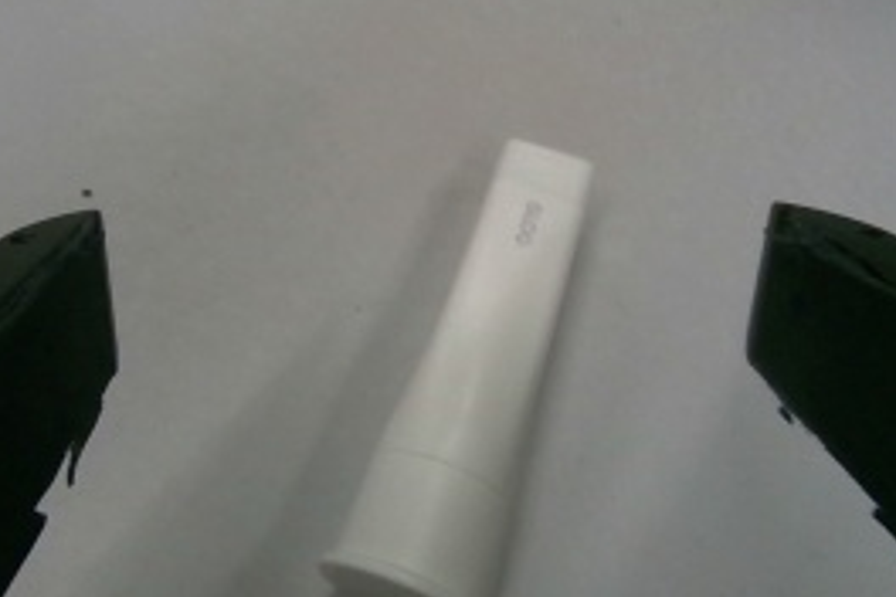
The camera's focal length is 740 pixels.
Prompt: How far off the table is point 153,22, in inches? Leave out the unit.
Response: 0.0

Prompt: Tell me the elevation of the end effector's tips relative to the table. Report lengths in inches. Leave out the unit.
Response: 1.6

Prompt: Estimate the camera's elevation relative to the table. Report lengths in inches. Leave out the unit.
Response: 5.4

